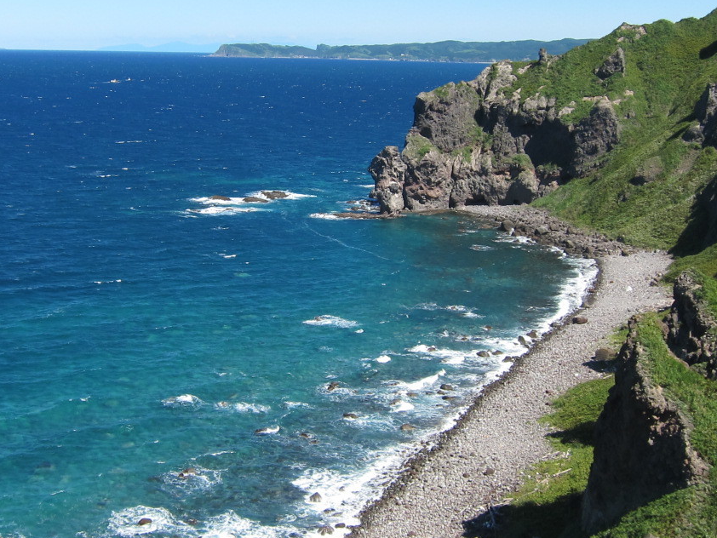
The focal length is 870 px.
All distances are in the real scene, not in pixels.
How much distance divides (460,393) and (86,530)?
29828 millimetres

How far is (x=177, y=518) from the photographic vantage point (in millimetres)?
50349

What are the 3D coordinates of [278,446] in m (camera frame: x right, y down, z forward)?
(-5.31, 11.74, 58.53)

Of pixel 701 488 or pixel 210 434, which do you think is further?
pixel 210 434

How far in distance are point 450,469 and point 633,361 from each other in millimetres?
16456

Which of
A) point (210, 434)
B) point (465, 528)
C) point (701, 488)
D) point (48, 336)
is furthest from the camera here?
point (48, 336)

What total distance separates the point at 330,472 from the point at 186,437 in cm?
1038

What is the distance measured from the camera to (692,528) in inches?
1463

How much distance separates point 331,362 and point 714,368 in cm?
3221

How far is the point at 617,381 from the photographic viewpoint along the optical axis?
1807 inches

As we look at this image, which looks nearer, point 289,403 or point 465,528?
point 465,528

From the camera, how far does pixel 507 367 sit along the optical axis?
72409 millimetres

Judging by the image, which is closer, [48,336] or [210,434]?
[210,434]

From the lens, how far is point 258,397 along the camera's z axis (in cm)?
6547

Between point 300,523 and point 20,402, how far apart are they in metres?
24.5

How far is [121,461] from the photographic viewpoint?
55.8 meters

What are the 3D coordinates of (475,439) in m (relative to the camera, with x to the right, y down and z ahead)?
(7.81, 11.40, 59.44)

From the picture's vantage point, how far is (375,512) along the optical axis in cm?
5179

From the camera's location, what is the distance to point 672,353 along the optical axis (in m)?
48.2

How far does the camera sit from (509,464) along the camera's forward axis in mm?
56211

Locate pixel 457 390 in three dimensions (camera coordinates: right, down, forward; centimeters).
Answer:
(760, 931, 6805)

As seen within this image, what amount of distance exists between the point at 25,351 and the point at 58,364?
4.32 m

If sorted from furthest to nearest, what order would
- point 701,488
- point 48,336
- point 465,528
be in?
point 48,336
point 465,528
point 701,488
